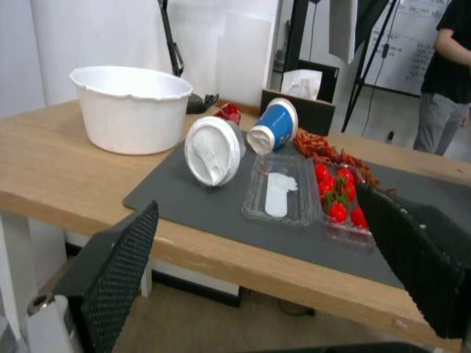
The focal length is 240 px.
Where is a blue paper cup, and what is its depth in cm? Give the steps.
Location: (275, 128)
Edge pixels: (260, 118), (290, 140)
Span in the image = sqrt((290 - 260)^2 + (140 - 118)^2) = 37 px
Physical span ≈ 9.0 cm
Depth = focal length * physical span / span in the image = 240 * 9.0 / 37 = 58.4 cm
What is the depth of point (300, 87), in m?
0.780
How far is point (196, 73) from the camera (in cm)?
88.7
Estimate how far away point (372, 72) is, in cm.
235.3
